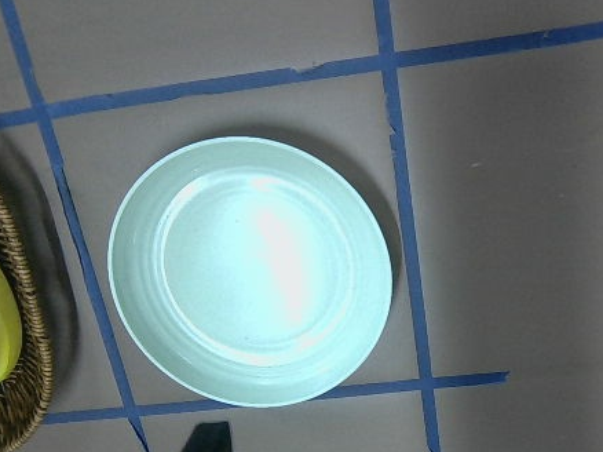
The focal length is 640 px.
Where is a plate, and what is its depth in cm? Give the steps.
Location: (249, 269)
Opposite edges: (109, 272), (390, 272)
Apparent span = 390 - 109 = 281 px
Actual span ≈ 19.5 cm
Distance = focal length * actual span / apparent span = 640 * 19.5 / 281 = 44.4 cm
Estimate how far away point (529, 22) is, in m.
0.400
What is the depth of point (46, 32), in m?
0.417
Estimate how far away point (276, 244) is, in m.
0.451
